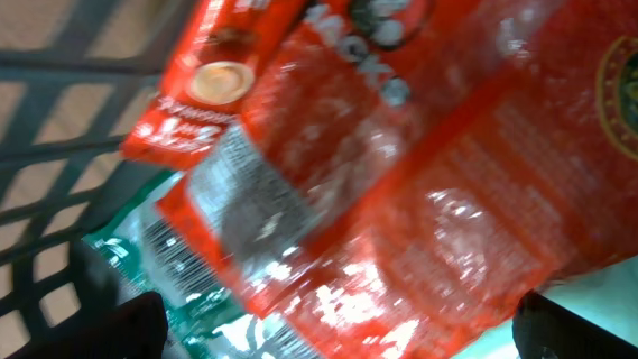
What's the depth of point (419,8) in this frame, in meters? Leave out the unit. 0.079
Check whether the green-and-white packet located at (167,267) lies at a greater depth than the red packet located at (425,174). Yes.
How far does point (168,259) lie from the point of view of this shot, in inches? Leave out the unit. 6.3
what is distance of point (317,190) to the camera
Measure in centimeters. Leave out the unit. 9.6
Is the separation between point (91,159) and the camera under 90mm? No.
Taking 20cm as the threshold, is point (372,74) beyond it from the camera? No.
